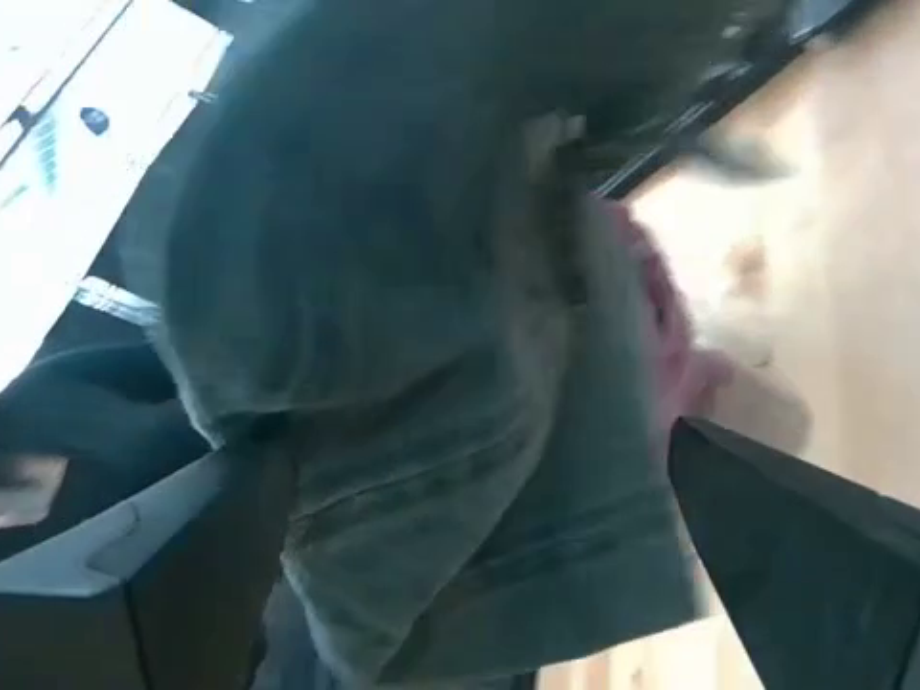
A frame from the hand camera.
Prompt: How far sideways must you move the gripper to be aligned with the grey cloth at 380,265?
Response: Left by 18 mm.

